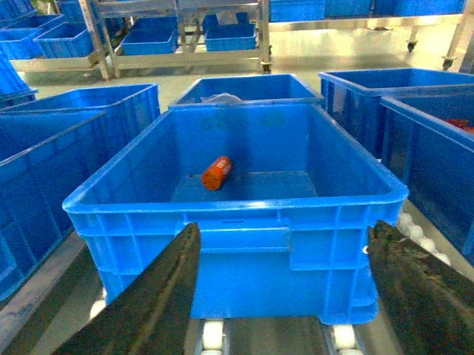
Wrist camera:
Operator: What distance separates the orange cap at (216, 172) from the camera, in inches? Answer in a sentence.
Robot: Looking through the camera, the orange cap at (216, 172) is about 23.8 inches away.
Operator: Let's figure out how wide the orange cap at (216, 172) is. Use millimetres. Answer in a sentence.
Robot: To fit around the orange cap at (216, 172), the fingers should spread 43 millimetres.
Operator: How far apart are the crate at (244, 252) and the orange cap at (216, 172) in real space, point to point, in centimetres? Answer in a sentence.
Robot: The segment joining the crate at (244, 252) and the orange cap at (216, 172) has a length of 33.8 centimetres.
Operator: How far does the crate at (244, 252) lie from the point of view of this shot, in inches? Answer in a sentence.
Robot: The crate at (244, 252) appears at a camera distance of 11.1 inches.
